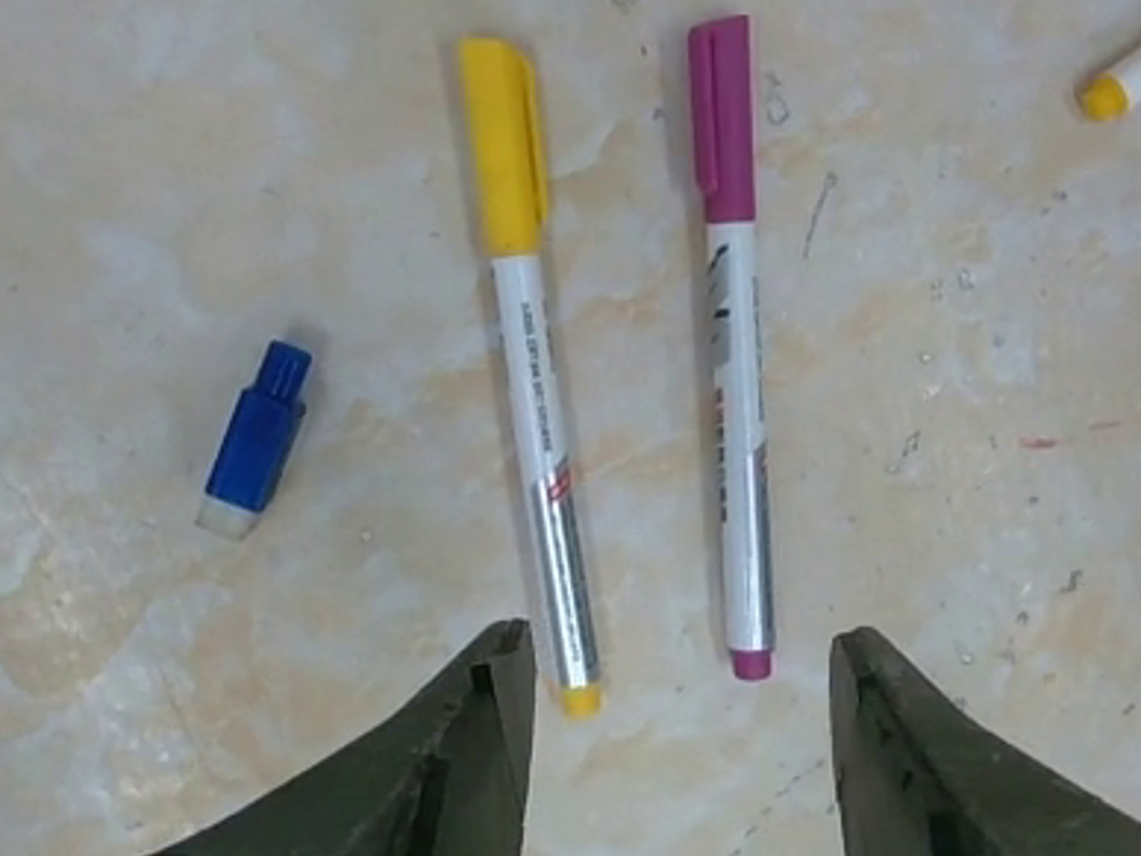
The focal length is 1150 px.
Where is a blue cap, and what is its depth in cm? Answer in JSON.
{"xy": [269, 413], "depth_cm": 22.7}
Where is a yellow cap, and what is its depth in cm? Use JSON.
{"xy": [498, 75], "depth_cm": 22.3}
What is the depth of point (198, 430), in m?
0.237
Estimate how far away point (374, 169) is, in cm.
23.2
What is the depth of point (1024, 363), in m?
0.262
